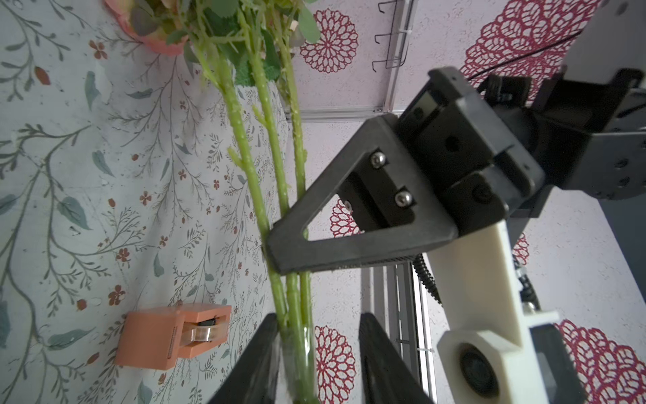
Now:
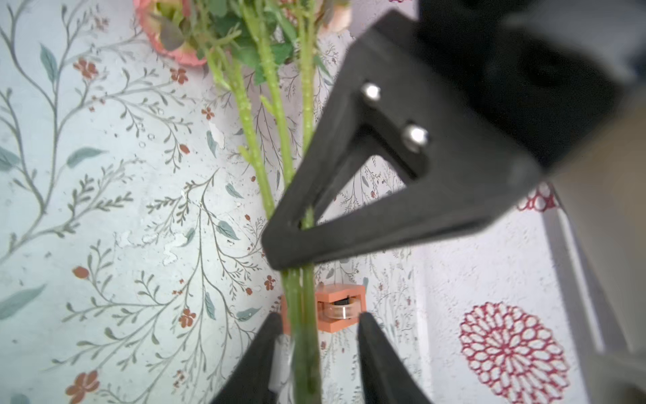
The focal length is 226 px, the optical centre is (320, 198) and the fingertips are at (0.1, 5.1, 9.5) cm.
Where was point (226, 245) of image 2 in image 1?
[66, 234]
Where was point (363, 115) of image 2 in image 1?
[360, 168]
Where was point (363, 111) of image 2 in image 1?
[363, 166]
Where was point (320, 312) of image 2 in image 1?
[183, 334]
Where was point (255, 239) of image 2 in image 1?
[114, 235]
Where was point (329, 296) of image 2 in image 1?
[197, 315]
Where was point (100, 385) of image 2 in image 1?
out of view
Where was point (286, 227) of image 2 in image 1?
[299, 234]
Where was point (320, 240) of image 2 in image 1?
[330, 252]
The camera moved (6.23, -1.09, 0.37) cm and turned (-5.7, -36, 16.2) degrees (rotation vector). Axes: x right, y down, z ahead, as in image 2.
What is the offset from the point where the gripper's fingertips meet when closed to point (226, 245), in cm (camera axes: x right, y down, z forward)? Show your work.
Same point in image 1: (66, 234)
Lens distortion: small
Corrected for the turn = (66, 234) rotated by (5.7, 36, -16.2) degrees = (281, 234)
Disparity in x = 281 - 226 = 55 px
Pixels from centre = 281 - 320 = -39 px
Depth = (focal length × move right - pixels from centre × move ahead) / disparity = (226 × 6.23 - (-39) × 0.37) / 55 = (1407.98 - (-14.43)) / 55 = 1422.41 / 55 = 25.9 cm
Right of the camera ≈ -10.8 cm
Down from the camera ≈ 5.1 cm
Offset = (right, down, depth) - fingertips = (-10.8, 5.1, 25.9) - (0.1, 5.1, 9.5) = (-10.9, 0.0, 16.4) cm
Between the fingers? no
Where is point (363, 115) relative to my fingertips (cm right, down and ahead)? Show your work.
Same point in image 1: (360, 168)
Lens distortion: small
Corrected for the turn = (360, 168) rotated by (5.7, 36, -16.2) degrees = (534, 87)
Disparity in x = 534 - 363 = 171 px
Pixels from centre = 534 - 320 = 214 px
Depth = (focal length × move right - pixels from centre × move ahead) / disparity = (226 × 6.23 - 214 × 0.37) / 171 = (1407.98 - 79.18) / 171 = 1328.8 / 171 = 7.8 cm
Right of the camera ≈ 1.5 cm
Down from the camera ≈ -2.6 cm
Offset = (right, down, depth) - fingertips = (1.5, -2.6, 7.8) - (0.1, 5.1, 9.5) = (1.4, -7.7, -1.7) cm
Between the fingers? no
